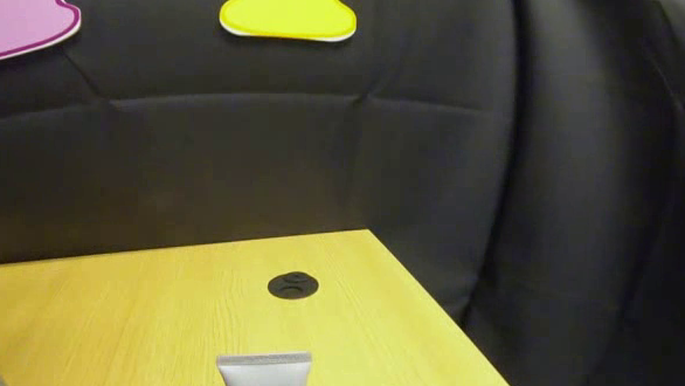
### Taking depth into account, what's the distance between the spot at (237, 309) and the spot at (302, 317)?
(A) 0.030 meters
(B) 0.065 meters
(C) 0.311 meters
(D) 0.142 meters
(B)

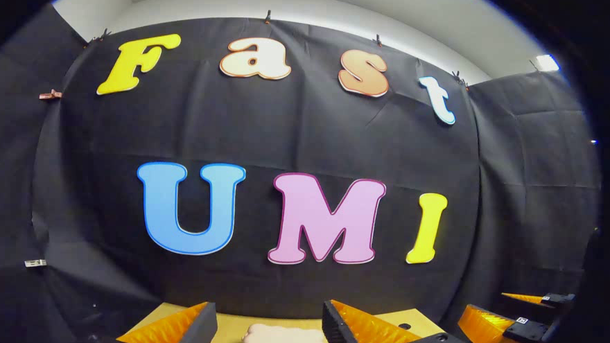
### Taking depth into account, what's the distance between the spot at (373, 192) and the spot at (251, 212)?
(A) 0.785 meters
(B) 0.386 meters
(B)

